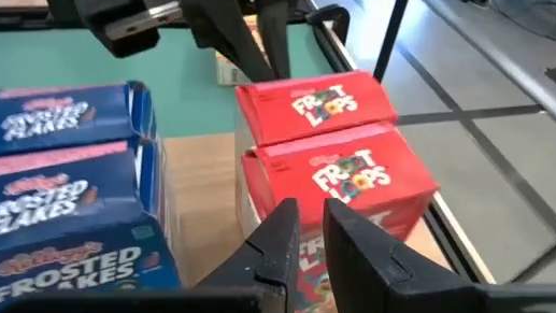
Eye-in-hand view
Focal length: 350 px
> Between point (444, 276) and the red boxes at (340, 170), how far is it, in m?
approx. 0.078 meters
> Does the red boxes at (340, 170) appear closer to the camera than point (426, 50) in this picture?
yep
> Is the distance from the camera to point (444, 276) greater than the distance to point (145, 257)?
nope
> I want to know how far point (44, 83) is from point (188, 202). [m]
approx. 0.295 meters
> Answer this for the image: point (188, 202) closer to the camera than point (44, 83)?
yep
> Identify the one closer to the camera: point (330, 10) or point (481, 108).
point (330, 10)
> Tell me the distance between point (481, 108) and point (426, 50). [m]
approx. 0.620 meters
